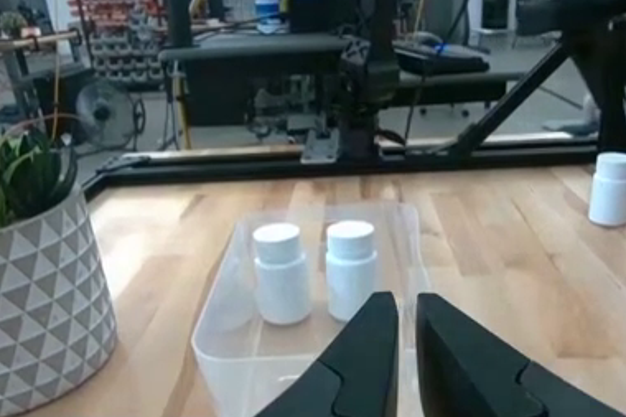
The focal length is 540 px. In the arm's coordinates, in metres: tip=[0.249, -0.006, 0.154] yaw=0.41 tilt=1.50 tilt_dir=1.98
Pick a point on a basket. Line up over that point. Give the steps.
Basket: at (223, 335)
Spot straight below the gripper: below the image
Error right in the image ≈ -0.105 m
Error up in the image ≈ 0.200 m
Image right, in the arm's axes = (cos(yaw), sin(yaw)) = (cos(0.41), sin(0.41)) = (0.917, 0.399)
Image up, in the arm's axes = (-sin(yaw), cos(yaw)) = (-0.399, 0.917)
Move = error right · image right + error up · image up = -0.105 · (0.917, 0.399) + 0.200 · (-0.399, 0.917) = (-0.176, 0.142) m
New position = tip + move = (0.249, -0.006) + (-0.176, 0.142) = (0.073, 0.136) m
Distance to move = √((-0.176)² + 0.142²) = 0.226 m
Already lined up (within 0.02 m)? 0.226 ≥ 0.02, so no
